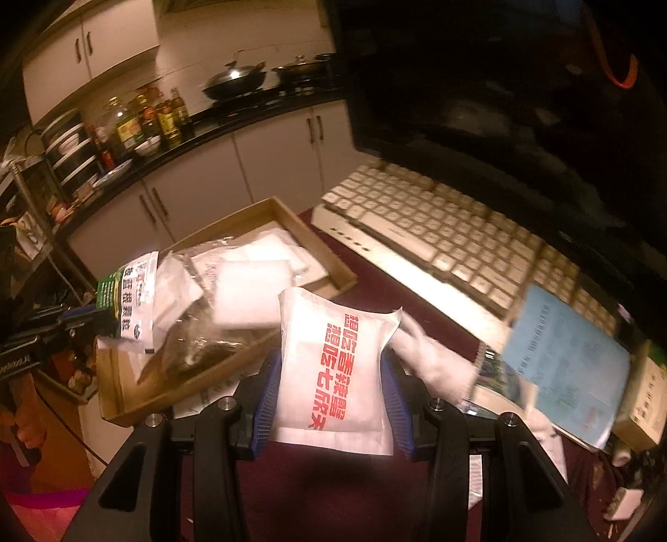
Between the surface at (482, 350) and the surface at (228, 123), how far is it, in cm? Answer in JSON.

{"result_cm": 104.3}

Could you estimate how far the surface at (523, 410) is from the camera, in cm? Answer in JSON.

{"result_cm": 14.5}

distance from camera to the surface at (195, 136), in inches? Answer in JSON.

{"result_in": 29.6}

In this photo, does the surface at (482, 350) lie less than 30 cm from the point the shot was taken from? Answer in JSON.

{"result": true}

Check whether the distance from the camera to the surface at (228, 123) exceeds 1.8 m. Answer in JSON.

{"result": false}

